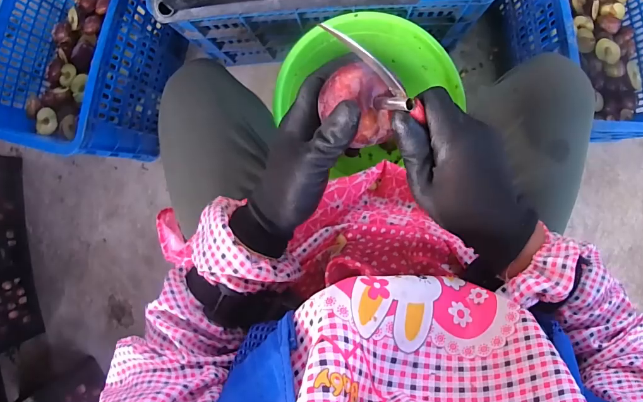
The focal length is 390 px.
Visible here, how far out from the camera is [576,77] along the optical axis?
0.357 m

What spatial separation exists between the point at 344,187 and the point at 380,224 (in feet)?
0.188

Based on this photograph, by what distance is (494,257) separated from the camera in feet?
0.928

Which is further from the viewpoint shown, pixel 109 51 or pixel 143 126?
pixel 143 126

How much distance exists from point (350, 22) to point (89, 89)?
41.3cm

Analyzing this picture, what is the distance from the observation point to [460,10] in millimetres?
522

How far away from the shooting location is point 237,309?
0.331 m

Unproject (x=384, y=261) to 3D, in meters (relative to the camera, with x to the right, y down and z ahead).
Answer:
(0.057, 0.056, 0.350)

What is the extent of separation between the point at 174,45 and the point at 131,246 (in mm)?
454

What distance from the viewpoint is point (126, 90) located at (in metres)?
0.610

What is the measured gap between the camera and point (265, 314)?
343 millimetres

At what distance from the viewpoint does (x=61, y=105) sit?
71.2 centimetres

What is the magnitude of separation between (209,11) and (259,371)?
415 mm

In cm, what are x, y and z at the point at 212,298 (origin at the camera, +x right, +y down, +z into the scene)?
(-9.7, 8.6, 32.8)

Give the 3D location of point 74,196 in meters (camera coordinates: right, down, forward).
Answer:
(-0.624, 0.000, 0.831)

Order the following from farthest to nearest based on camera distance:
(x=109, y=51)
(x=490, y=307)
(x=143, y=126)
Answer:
(x=143, y=126), (x=109, y=51), (x=490, y=307)

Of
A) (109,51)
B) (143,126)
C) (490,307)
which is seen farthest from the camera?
(143,126)

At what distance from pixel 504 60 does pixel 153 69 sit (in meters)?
0.713

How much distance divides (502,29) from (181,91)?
0.638m

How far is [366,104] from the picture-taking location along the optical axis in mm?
282

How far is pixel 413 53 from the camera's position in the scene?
1.848ft

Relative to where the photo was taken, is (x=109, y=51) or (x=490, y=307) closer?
(x=490, y=307)
